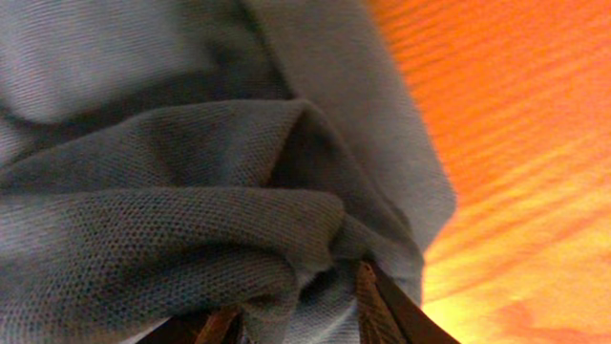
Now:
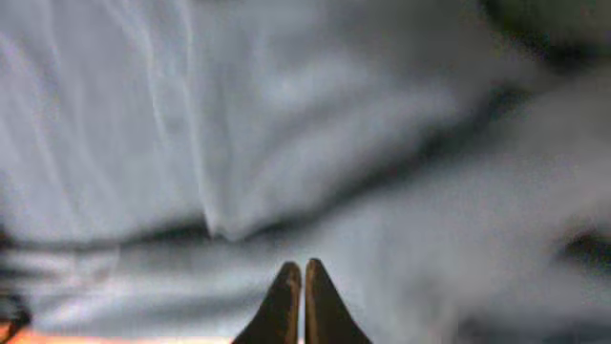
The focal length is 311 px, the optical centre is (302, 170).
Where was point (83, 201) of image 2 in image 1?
out of view
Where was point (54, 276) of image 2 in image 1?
out of view
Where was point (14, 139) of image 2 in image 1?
out of view
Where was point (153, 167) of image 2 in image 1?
out of view
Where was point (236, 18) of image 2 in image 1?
out of view
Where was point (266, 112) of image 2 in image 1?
out of view
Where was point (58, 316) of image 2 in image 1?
out of view
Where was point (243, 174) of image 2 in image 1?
out of view
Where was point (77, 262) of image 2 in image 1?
out of view
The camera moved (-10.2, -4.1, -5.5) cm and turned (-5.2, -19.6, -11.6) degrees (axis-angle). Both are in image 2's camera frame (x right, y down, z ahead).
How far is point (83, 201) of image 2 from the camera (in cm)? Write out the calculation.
Same point in image 1: out of view, so can't triangulate
Depth: about 28.2 cm
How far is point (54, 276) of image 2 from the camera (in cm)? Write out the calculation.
Same point in image 1: out of view, so can't triangulate
Depth: about 32.9 cm
